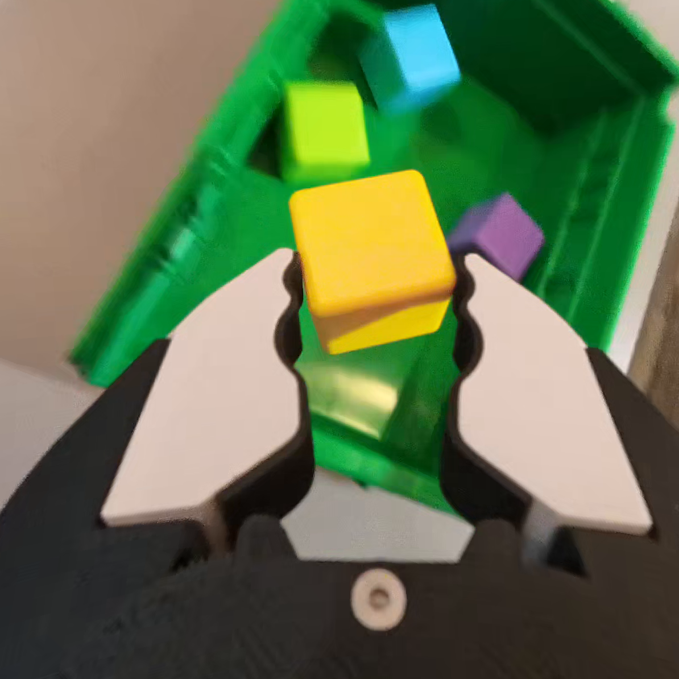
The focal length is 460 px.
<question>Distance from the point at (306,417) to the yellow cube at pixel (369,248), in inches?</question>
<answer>2.4 in</answer>
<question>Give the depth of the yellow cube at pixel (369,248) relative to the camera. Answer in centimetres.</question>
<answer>12.4 cm</answer>
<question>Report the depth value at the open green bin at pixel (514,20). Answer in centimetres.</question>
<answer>25.0 cm</answer>
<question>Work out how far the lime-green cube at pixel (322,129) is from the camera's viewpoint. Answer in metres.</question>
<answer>0.231 m</answer>
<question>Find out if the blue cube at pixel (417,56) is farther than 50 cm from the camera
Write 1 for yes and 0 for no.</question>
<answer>0</answer>
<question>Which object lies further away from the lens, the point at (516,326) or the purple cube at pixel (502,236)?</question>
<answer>the purple cube at pixel (502,236)</answer>
